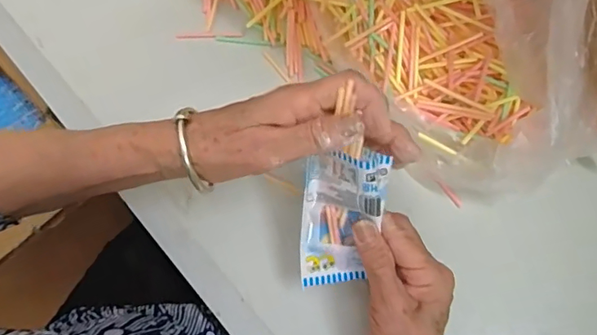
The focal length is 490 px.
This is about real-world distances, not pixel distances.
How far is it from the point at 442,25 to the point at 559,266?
231 mm

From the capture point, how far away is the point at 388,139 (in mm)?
321

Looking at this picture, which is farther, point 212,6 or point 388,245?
point 212,6

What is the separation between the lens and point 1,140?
0.336m

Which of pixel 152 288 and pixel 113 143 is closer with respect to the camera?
pixel 113 143

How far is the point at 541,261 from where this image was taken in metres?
0.403

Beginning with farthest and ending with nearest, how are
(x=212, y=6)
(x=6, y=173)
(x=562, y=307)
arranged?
(x=212, y=6), (x=562, y=307), (x=6, y=173)

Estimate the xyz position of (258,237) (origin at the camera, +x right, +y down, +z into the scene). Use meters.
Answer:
(-0.033, 0.060, 0.416)

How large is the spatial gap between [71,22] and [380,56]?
30.3cm

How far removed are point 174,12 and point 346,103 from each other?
27.0 centimetres

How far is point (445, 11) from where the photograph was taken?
0.438m

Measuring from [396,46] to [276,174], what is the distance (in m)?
0.153

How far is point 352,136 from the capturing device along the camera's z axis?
0.288m

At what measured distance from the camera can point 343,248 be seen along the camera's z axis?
340mm

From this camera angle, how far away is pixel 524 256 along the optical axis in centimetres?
41.1

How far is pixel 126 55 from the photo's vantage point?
1.620ft

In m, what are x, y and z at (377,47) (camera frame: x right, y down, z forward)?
(0.070, -0.105, 0.438)

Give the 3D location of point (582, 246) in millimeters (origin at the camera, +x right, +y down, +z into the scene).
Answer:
(238, 66, 395)

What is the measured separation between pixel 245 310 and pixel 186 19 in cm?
28.5

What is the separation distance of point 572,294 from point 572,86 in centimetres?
17.5

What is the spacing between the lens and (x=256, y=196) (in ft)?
1.402

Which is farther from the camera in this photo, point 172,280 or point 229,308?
point 172,280

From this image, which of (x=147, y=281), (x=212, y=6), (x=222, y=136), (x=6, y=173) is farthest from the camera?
(x=147, y=281)
